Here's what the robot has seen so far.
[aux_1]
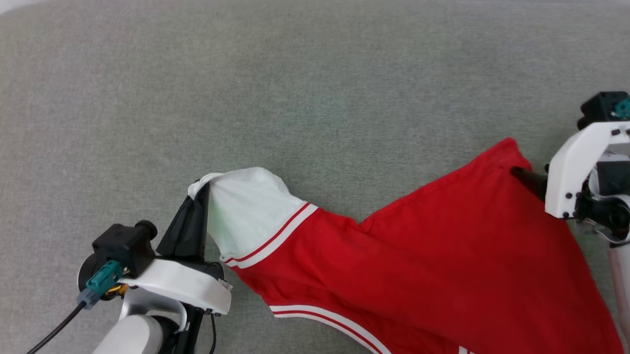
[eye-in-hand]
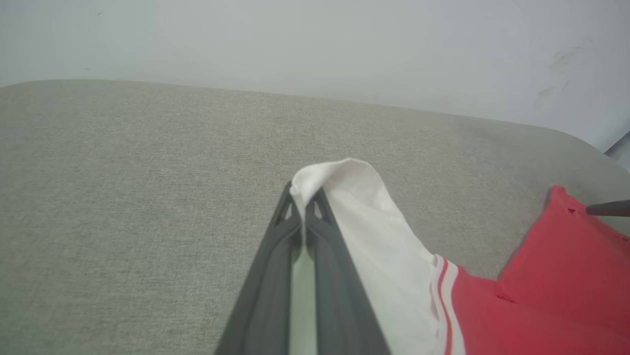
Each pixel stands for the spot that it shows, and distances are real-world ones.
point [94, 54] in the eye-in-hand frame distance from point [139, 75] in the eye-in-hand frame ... 0.087 metres
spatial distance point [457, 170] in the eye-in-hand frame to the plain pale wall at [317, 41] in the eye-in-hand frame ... 0.373 metres
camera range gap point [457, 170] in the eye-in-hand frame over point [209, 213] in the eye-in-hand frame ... 0.101 metres
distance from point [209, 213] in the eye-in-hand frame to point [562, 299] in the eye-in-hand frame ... 0.303 metres
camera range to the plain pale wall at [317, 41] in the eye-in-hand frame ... 0.489 metres
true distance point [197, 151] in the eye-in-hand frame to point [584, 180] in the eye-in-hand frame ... 0.536 metres
